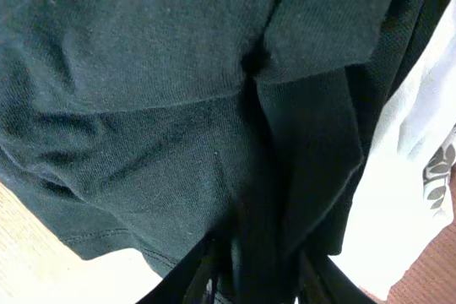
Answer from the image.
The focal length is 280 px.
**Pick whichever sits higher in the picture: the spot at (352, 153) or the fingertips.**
The spot at (352, 153).

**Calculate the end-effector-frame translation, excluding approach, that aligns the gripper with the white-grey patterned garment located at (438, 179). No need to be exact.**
Right: 91 millimetres; up: 3 millimetres.

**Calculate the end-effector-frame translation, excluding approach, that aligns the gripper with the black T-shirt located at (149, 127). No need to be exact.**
Left: 30 millimetres; up: 43 millimetres.

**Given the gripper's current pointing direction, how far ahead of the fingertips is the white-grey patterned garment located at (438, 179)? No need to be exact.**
42 millimetres.

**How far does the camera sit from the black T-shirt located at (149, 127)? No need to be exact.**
83 millimetres.

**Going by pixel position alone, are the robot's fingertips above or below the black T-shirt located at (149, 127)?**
Below.

